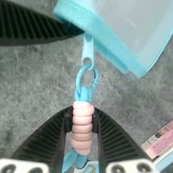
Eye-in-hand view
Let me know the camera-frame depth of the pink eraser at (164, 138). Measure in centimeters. 19.6
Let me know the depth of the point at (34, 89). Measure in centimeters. 19.3
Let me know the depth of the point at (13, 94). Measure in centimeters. 19.3
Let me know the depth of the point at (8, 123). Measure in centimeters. 19.9
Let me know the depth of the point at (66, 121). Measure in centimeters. 11.7
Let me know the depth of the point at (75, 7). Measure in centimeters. 11.3
